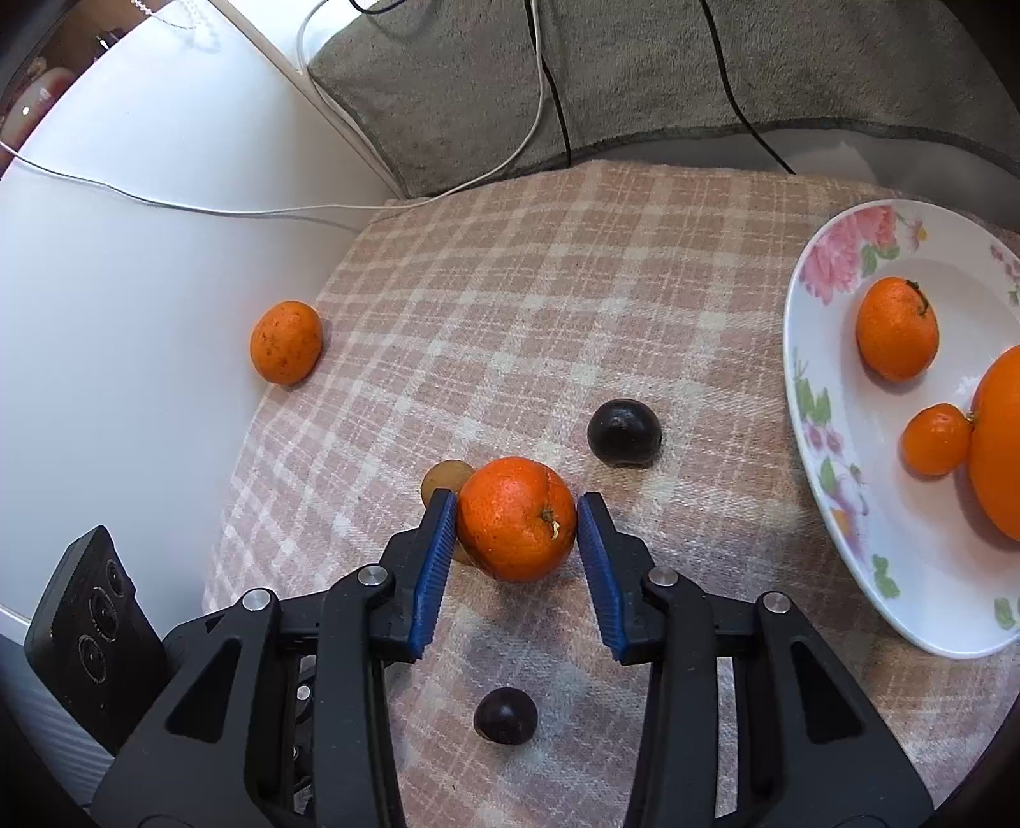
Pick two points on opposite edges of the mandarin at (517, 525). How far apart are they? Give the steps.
Real size ≈ 4.1 cm
Opposite edges: (517, 456), (517, 583)
Apparent size = 583 - 456 = 127 px
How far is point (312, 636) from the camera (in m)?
0.060
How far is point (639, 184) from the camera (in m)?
0.213
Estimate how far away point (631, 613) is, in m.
0.067
